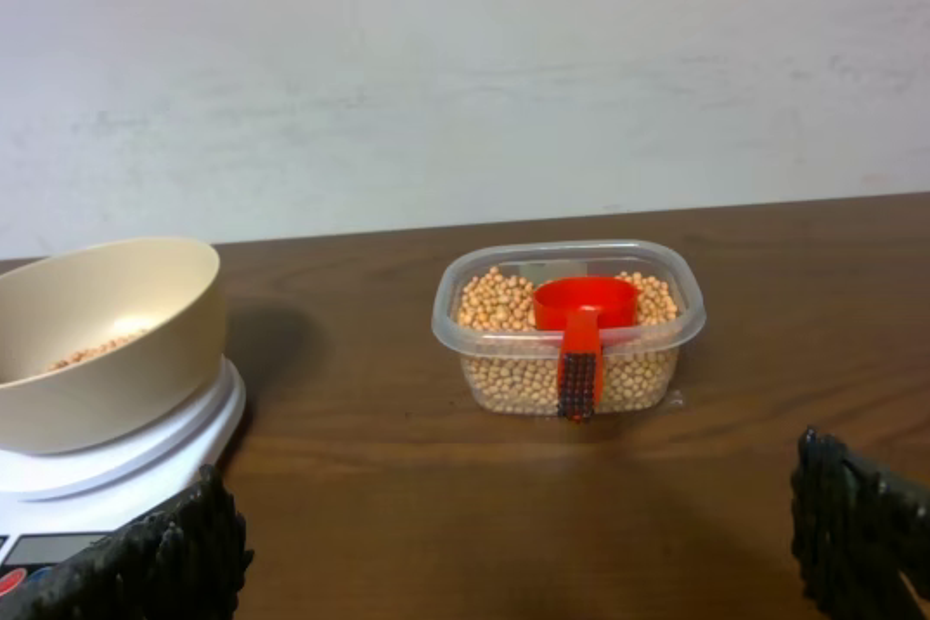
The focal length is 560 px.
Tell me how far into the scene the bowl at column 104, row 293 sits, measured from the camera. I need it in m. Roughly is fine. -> It's roughly 0.40 metres from the lens.
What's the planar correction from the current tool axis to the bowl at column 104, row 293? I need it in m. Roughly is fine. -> It's 0.28 metres to the left and 0.08 metres down in the gripper's frame.
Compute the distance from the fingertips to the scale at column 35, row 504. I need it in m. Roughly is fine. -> Something like 0.32 metres.
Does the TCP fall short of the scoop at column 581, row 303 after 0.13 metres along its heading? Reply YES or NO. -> YES.
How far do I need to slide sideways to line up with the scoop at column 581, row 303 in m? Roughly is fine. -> Close to 0.05 metres to the right.
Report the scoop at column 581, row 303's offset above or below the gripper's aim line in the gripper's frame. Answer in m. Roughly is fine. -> Move the gripper 0.07 metres down.
